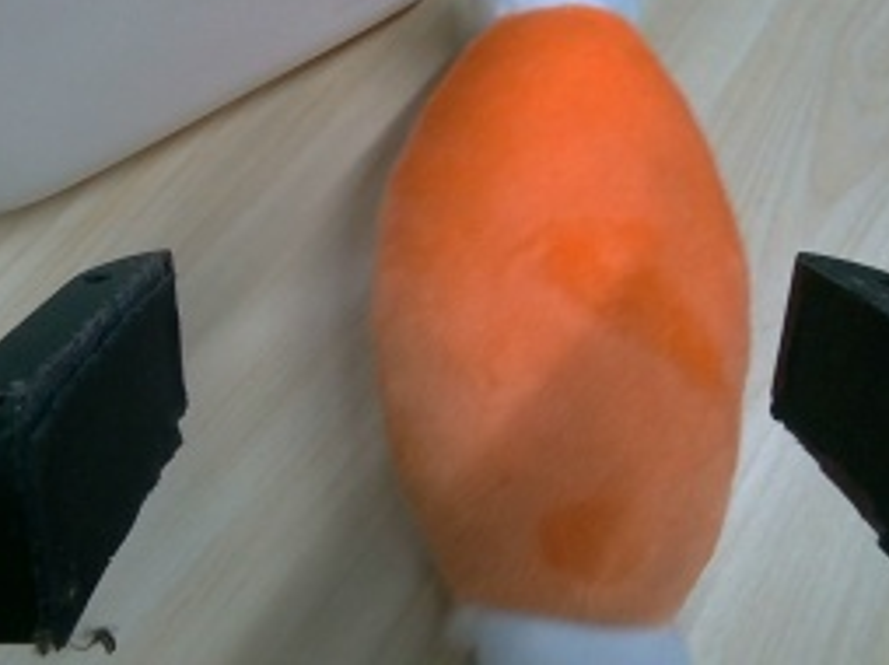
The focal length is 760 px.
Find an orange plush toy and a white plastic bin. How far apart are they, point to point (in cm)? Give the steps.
Orange plush toy: pixel (565, 299), depth ≈ 13.1 cm
White plastic bin: pixel (71, 19), depth ≈ 13.1 cm
Gap across the image ≈ 9.8 cm
Depth gap = 13.1 − 13.1 = 0.0 cm
Straight-line distance = √(gap across the image² + depth gap²) = √(9.8² + 0.0²) = 9.8 cm
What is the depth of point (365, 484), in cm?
16.2
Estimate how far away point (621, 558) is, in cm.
12.2
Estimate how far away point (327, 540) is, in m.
0.16
